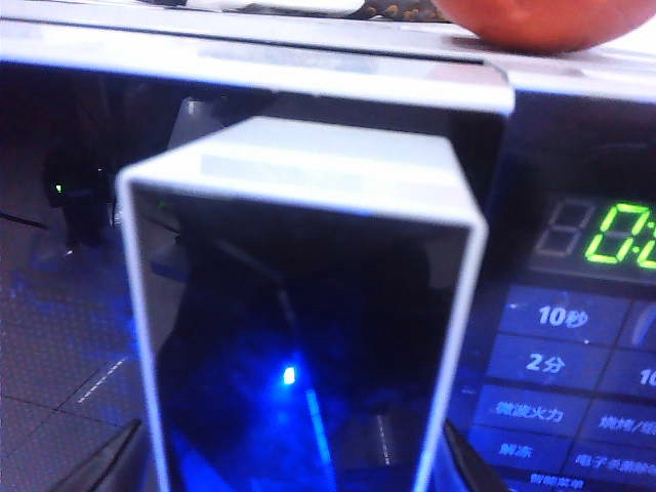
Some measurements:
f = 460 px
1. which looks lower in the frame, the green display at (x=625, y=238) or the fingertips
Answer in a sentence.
In the frame, the fingertips appear lower than the green display at (x=625, y=238).
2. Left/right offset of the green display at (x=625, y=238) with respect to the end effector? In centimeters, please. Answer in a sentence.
To line the gripper up with the green display at (x=625, y=238), it needs to move 7.2 centimeters to the right.
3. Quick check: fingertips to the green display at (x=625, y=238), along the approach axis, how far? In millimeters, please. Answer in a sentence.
The remaining forward travel before the fingers are even with the green display at (x=625, y=238) is 27 millimeters.
